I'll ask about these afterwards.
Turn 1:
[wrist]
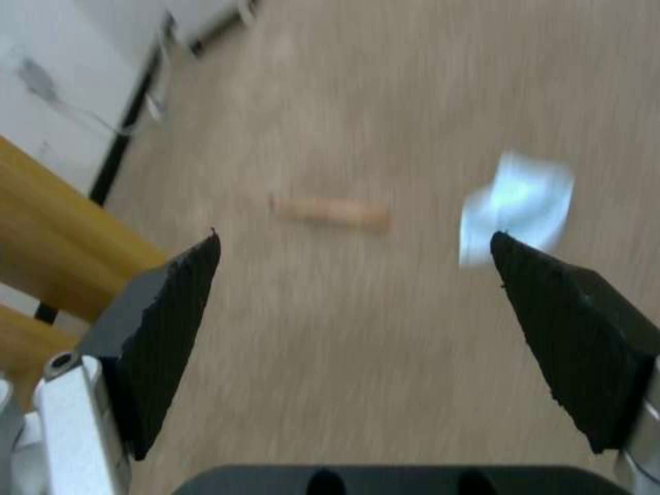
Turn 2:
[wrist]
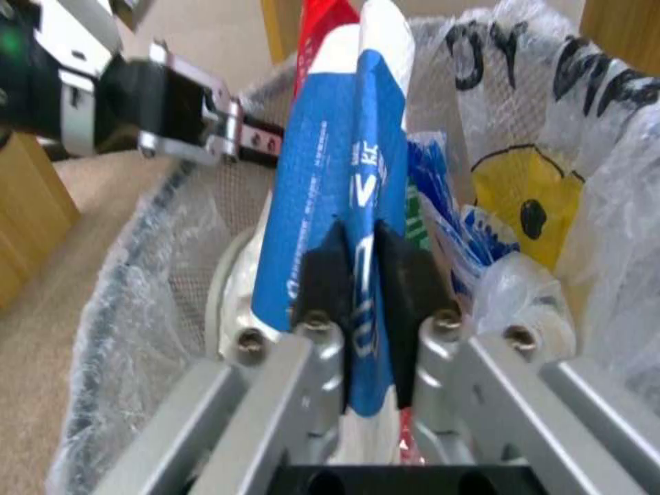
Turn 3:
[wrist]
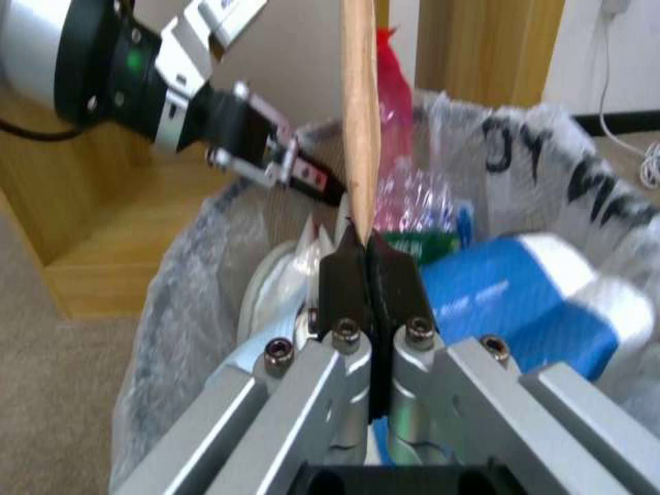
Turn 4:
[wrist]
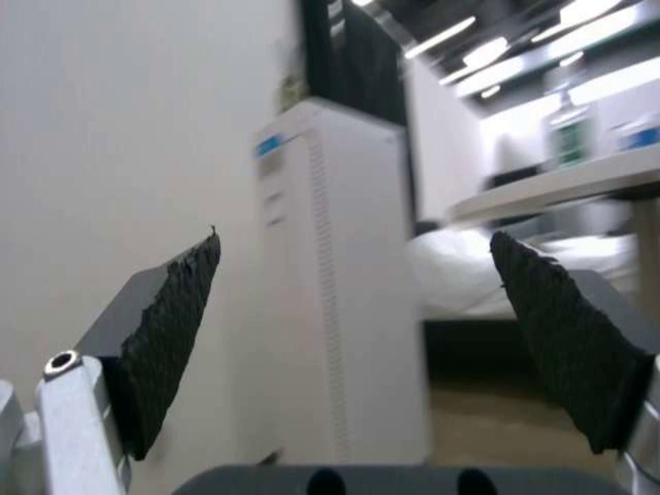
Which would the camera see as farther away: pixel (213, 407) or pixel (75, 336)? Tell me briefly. Looks like pixel (213, 407).
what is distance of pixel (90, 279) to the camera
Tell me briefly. 40.4 in.
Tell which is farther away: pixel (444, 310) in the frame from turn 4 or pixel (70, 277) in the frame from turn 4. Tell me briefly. Pixel (444, 310) in the frame from turn 4 is further.
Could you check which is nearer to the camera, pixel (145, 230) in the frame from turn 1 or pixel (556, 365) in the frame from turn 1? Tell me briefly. Pixel (556, 365) in the frame from turn 1 is the nearer one.
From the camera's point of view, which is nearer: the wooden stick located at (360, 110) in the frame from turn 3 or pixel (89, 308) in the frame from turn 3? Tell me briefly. The wooden stick located at (360, 110) in the frame from turn 3 is the nearer one.
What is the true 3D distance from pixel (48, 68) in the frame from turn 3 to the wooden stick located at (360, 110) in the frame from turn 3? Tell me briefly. Around 5.9 in.
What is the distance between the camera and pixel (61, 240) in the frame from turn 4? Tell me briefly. About 38.6 in.
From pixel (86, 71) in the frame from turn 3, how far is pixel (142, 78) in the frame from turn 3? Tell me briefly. roughly 1.0 in
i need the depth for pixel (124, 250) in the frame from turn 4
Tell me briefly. About 43.7 in from the camera.
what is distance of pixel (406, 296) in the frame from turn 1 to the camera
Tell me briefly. Roughly 14.4 in from the viewpoint.
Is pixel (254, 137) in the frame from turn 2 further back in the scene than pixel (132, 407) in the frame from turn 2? yes
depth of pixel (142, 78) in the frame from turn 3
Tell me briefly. It's roughly 6.9 in from the lens.
